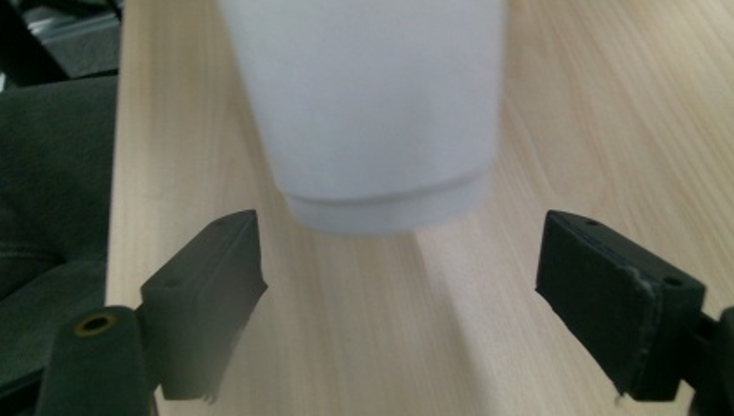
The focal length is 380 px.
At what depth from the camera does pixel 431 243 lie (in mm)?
184

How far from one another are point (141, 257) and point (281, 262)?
0.074 m

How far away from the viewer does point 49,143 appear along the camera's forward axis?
0.311 metres

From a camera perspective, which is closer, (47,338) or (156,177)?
(156,177)

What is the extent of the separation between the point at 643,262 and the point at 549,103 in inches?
6.32

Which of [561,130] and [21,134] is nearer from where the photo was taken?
[561,130]

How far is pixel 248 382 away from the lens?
168mm

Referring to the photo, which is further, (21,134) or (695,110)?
(21,134)

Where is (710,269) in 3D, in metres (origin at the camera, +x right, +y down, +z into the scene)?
(0.155, 0.028, 0.168)

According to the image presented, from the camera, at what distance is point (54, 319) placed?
0.267 meters

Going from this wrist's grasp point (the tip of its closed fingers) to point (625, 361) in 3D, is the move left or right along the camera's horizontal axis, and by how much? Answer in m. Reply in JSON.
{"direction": "right", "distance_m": 0.040}

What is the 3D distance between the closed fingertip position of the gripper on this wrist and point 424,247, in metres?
0.075

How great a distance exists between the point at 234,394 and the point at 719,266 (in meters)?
0.225

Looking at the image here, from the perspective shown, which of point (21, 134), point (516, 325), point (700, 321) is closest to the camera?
point (700, 321)

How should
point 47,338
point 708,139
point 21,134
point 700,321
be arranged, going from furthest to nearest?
point 21,134, point 47,338, point 708,139, point 700,321

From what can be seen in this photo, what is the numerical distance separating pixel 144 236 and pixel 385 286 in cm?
12.9

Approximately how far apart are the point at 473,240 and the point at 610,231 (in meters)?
0.099

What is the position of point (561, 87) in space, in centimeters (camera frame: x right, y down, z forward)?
(11.0, -6.8, 21.1)

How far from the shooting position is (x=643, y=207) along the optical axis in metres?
0.182

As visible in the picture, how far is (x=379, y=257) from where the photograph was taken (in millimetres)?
184

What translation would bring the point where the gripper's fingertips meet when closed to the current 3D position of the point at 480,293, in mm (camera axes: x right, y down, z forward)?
(44, 33, 61)

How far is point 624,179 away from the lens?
0.188 m

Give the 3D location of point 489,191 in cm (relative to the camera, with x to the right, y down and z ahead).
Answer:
(6.3, -0.8, 19.2)

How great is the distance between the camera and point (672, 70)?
0.209 meters

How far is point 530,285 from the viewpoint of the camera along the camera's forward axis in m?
0.173

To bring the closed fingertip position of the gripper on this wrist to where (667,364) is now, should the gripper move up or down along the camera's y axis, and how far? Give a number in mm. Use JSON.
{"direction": "down", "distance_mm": 22}

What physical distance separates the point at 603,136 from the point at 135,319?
220 millimetres
